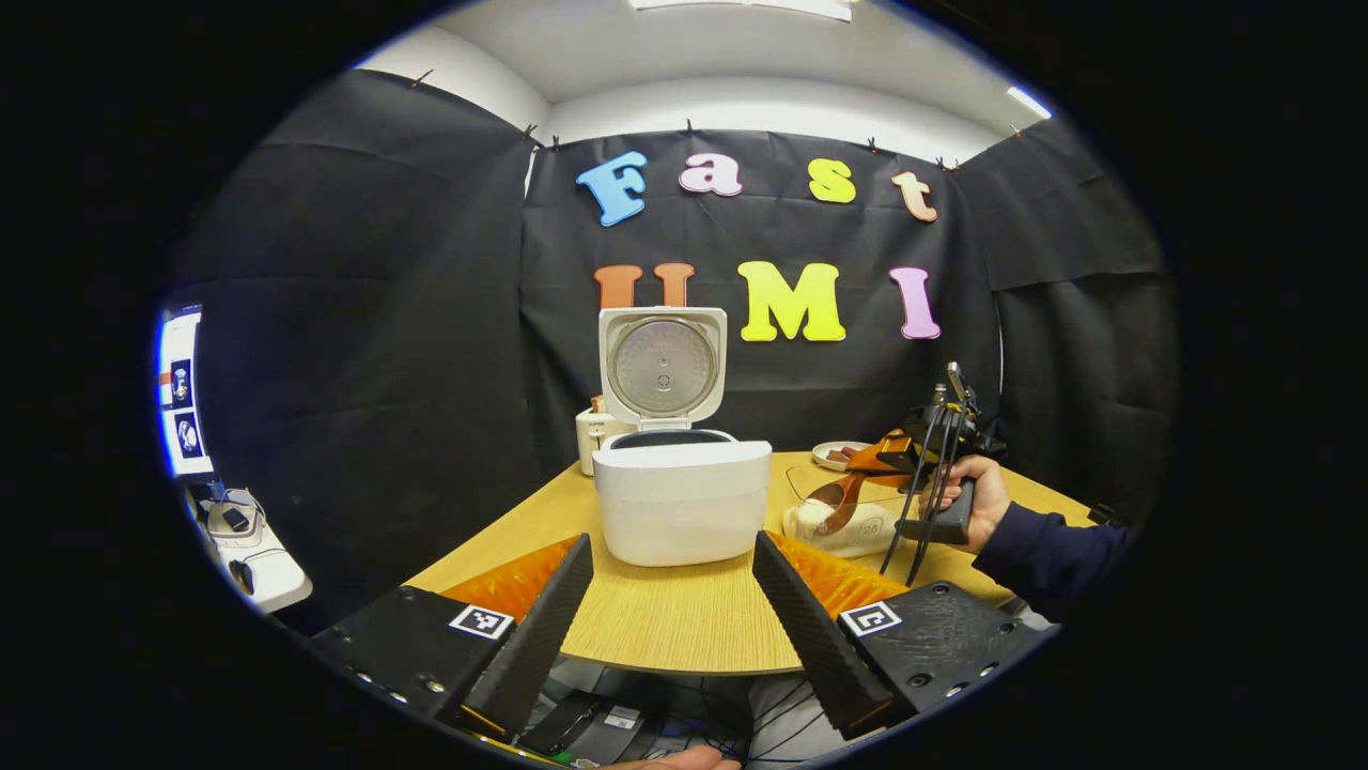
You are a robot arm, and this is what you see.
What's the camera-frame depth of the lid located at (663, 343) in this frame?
about 580mm
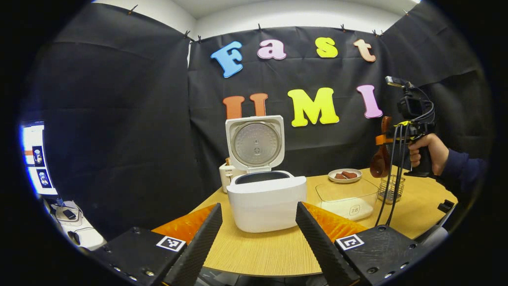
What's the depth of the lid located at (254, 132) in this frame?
about 594mm
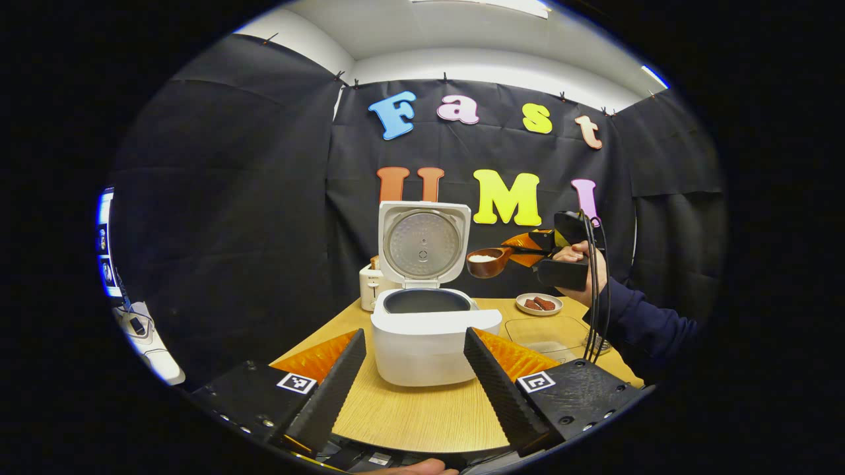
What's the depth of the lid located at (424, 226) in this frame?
about 499mm
